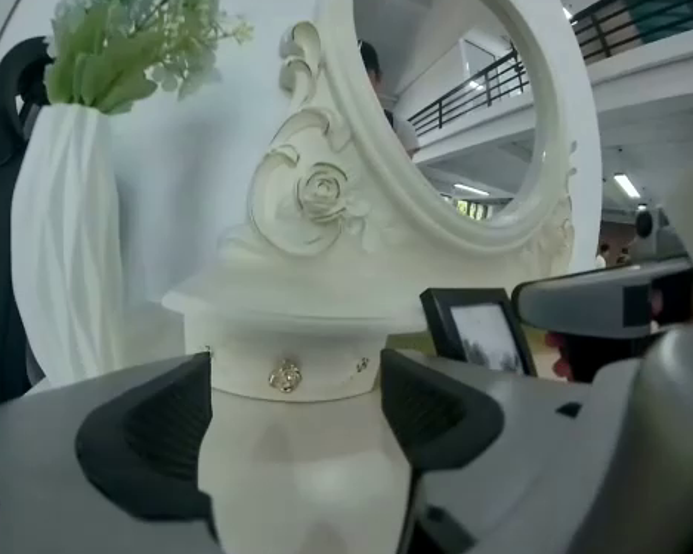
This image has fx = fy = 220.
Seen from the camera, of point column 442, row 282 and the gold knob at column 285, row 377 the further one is point column 442, row 282.
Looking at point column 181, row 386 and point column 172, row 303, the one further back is point column 172, row 303.
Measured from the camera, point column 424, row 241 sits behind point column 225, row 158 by three inches.
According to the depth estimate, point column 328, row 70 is eight inches from the camera.
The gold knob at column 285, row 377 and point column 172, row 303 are four inches apart.
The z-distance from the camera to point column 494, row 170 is one hundred twenty-six inches.
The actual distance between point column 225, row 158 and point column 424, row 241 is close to twelve inches.
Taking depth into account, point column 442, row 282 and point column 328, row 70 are thirteen inches apart.
